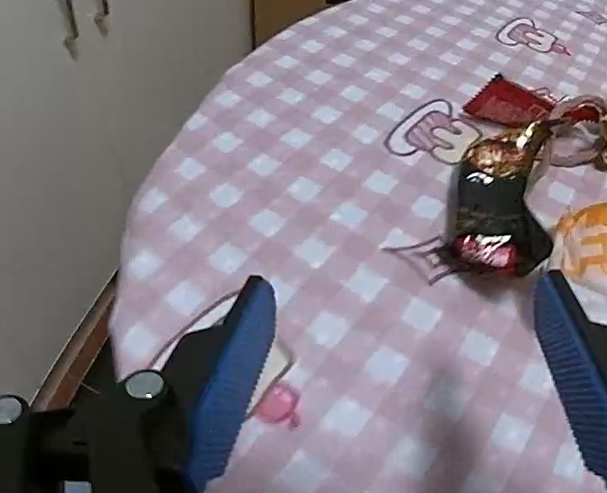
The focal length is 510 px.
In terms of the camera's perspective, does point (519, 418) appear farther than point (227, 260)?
No

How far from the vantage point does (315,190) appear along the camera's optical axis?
222mm

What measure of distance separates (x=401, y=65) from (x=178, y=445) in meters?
0.265

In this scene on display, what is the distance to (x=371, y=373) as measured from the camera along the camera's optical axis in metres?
0.169

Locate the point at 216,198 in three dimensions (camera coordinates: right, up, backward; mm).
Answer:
(-38, 20, -220)

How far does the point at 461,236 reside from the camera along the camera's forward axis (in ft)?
0.622

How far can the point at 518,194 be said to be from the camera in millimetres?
189

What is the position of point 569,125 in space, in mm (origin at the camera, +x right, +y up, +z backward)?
(147, 65, -249)

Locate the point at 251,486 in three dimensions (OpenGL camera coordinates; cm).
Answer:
(-1.9, -7.5, -14.6)

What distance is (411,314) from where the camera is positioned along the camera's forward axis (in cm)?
18.3

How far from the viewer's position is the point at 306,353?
175 millimetres

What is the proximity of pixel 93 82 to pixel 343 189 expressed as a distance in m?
0.650

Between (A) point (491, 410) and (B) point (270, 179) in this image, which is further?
(B) point (270, 179)

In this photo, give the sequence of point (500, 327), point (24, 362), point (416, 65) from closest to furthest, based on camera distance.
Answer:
1. point (500, 327)
2. point (416, 65)
3. point (24, 362)

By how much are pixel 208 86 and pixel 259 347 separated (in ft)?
3.447

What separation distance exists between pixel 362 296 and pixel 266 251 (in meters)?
0.042

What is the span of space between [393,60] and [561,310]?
0.756 ft

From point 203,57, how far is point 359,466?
99.7 cm

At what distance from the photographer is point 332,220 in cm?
21.2

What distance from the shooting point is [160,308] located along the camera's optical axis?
0.186 metres

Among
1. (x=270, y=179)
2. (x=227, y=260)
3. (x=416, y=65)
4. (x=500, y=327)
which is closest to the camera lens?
(x=500, y=327)

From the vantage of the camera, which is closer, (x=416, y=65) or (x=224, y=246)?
(x=224, y=246)

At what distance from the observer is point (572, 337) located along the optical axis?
0.088 m
